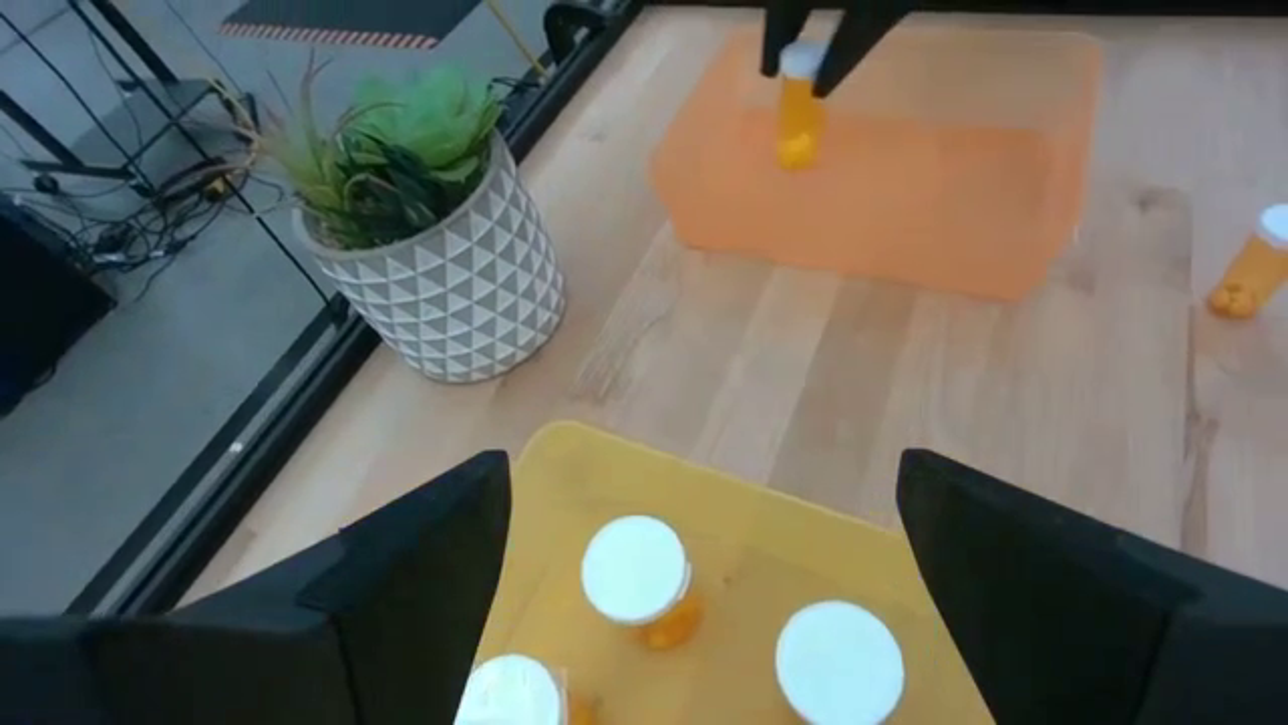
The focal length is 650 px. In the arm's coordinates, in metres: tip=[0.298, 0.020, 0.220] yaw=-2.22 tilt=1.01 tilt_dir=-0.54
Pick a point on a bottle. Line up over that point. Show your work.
Bottle: pixel (636, 570)
Where the gripper would land: (761, 720)
Error right in the picture ≈ -0.044 m
Error up in the picture ≈ 0.046 m
Picture right, in the arm's axes = (cos(yaw), sin(yaw)) = (cos(-2.22), sin(-2.22)) = (-0.605, -0.797)
Picture up, in the arm's axes = (-sin(yaw), cos(yaw)) = (0.797, -0.605)
Move = error right × picture right + error up × picture up = -0.044 × (-0.605, -0.797) + 0.046 × (0.797, -0.605) = (0.063, 0.007) m
Goal = tip + move = (0.298, 0.020) + (0.063, 0.007) = (0.361, 0.027) m
Length of the move = √(0.063² + 0.007²) = 0.063 m
Lined up to begin with (within 0.02 m)? 0.063 ≥ 0.02, so no
